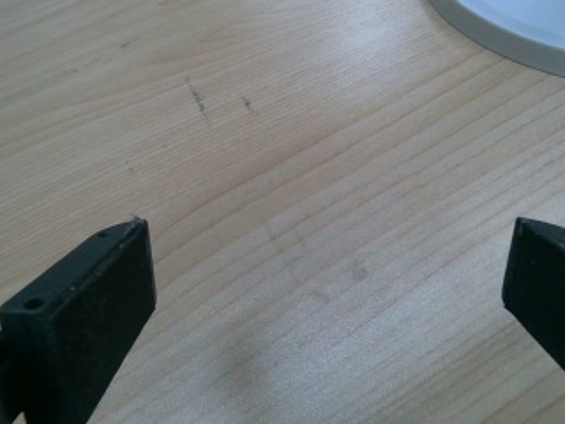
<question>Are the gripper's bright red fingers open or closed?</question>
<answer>Open, but they're black, not red.</answer>
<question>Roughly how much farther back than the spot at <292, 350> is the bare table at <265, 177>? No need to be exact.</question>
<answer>4 cm</answer>
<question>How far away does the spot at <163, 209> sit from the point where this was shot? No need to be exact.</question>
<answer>17 cm</answer>
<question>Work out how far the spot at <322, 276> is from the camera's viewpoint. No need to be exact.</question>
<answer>14 cm</answer>
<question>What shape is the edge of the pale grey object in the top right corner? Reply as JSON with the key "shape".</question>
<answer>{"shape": "curved"}</answer>
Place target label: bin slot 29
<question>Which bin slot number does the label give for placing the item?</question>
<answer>The label gives bin slot 29.</answer>
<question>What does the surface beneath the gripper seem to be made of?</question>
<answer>It seems to be made of wood or a wood-look laminate.</answer>
